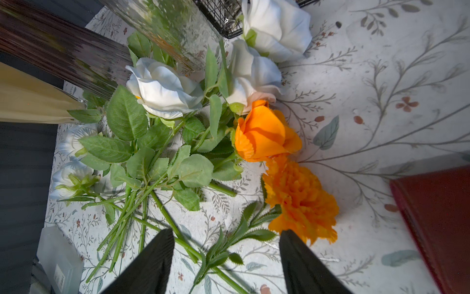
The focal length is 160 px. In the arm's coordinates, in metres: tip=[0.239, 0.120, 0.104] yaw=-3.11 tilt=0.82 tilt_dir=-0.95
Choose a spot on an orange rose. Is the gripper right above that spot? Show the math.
Orange rose: pixel (264, 132)
Spot straight below the gripper: (267, 214)
Gap right in the image ≈ 0.008 m
Gap up in the image ≈ 0.068 m
Image right, in the arm's axes = (cos(yaw), sin(yaw)) = (cos(-3.11), sin(-3.11)) = (-1.000, -0.032)
Image up, in the arm's axes = (-sin(yaw), cos(yaw)) = (0.032, -1.000)
Move = gap right * image right + gap up * image up = 0.008 * (-1.000, -0.032) + 0.068 * (0.032, -1.000) = (-0.006, -0.068) m
New position = tip + move = (0.239, 0.120) + (-0.006, -0.068) = (0.233, 0.052) m
Distance to move = sqrt((-0.006)^2 + (-0.068)^2) = 0.068 m
Lined up (within 0.02 m)? 0.068 >= 0.02, so no
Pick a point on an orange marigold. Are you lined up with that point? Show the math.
Orange marigold: pixel (302, 199)
Spot straight below the gripper: (267, 214)
Gap right in the image ≈ 0.034 m
Gap up in the image ≈ 0.018 m
Image right, in the arm's axes = (cos(yaw), sin(yaw)) = (cos(-3.11), sin(-3.11)) = (-1.000, -0.032)
Image up, in the arm's axes = (-sin(yaw), cos(yaw)) = (0.032, -1.000)
Move = gap right * image right + gap up * image up = 0.034 * (-1.000, -0.032) + 0.018 * (0.032, -1.000) = (-0.033, -0.019) m
New position = tip + move = (0.239, 0.120) + (-0.033, -0.019) = (0.206, 0.101) m
Distance to move = sqrt((-0.033)^2 + (-0.019)^2) = 0.038 m
Lined up (within 0.02 m)? 0.038 >= 0.02, so no
